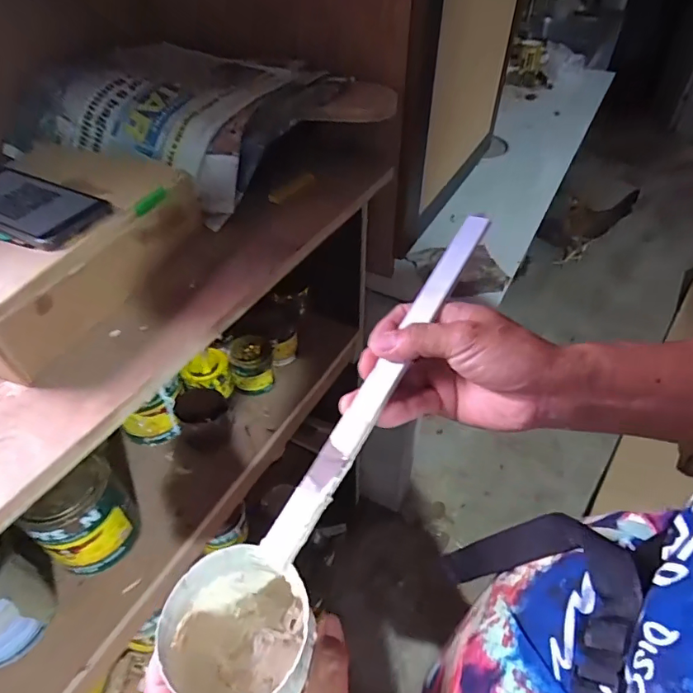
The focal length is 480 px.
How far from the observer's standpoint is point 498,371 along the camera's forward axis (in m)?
0.307

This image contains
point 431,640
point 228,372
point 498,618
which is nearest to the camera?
point 498,618

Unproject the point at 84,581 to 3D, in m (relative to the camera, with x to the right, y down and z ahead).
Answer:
(-0.327, 0.293, 0.594)

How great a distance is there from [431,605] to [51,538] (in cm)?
109.6

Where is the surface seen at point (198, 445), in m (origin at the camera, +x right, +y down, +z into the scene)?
(-0.222, 0.149, 0.714)

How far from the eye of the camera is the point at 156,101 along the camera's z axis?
57.5 centimetres

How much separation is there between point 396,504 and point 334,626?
1177mm

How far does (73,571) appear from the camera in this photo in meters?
0.591

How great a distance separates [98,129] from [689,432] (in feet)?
2.274

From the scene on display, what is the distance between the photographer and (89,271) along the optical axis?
415 mm

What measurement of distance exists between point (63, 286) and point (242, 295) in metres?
0.170

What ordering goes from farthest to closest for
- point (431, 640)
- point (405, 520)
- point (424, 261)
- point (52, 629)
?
point (405, 520), point (431, 640), point (424, 261), point (52, 629)

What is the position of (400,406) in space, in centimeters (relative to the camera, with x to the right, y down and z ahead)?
(3.8, 4.2, 33.1)

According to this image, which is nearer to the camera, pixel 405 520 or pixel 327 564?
pixel 327 564

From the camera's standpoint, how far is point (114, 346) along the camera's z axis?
440mm

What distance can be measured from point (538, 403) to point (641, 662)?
0.492 feet

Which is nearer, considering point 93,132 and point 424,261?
point 93,132

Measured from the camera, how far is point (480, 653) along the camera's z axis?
0.963 feet

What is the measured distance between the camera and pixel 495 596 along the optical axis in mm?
320

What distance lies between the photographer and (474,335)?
31.2 centimetres

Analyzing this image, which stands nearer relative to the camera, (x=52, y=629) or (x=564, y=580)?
(x=564, y=580)

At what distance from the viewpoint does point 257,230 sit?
0.573m

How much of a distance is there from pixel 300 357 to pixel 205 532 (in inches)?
14.07
